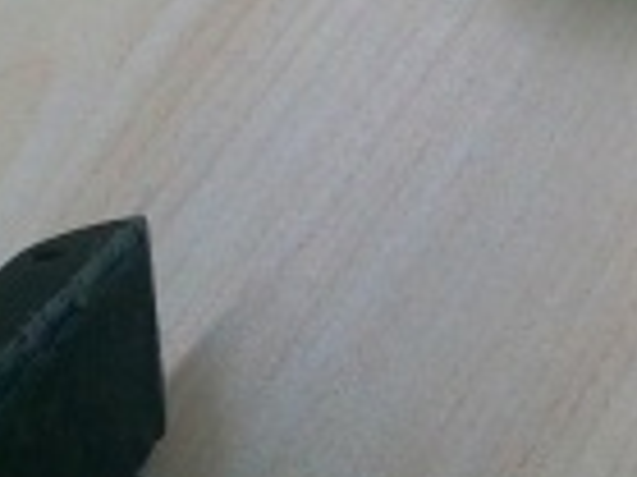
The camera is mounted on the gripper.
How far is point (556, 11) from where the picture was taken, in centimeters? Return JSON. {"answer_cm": 12.5}
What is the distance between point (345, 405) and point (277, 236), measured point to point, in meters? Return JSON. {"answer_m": 0.022}
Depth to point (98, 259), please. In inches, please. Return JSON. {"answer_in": 3.2}
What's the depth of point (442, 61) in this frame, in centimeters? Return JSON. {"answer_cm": 12.4}
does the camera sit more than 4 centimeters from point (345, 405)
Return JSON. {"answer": true}
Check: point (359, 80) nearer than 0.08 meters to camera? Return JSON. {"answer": false}
